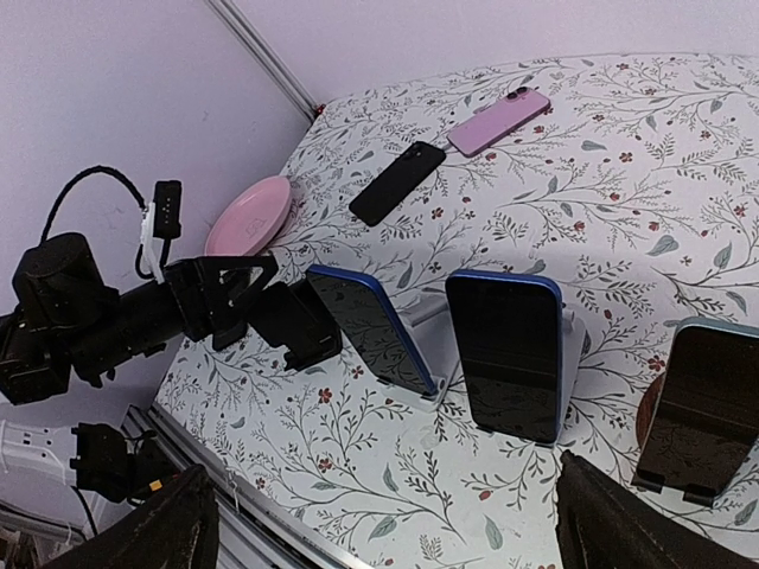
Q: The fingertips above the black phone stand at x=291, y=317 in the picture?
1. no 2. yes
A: 1
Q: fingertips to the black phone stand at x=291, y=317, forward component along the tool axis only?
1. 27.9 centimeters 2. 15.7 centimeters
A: 1
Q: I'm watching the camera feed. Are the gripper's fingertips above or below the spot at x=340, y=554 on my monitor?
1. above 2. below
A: 1
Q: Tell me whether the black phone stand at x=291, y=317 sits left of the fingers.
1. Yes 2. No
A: 1
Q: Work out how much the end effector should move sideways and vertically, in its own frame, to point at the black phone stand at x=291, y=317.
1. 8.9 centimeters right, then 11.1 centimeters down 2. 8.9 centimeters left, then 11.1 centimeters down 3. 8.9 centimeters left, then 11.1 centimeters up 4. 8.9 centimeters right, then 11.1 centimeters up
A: 2
